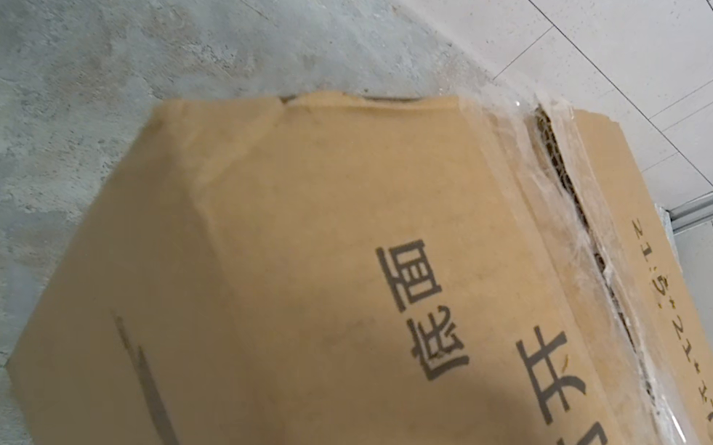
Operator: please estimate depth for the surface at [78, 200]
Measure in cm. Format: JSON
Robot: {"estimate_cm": 26.4}
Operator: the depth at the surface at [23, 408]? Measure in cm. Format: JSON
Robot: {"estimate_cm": 21.6}
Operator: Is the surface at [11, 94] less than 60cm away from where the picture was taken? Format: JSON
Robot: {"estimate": true}
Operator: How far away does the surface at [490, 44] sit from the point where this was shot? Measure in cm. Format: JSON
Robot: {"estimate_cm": 54.2}
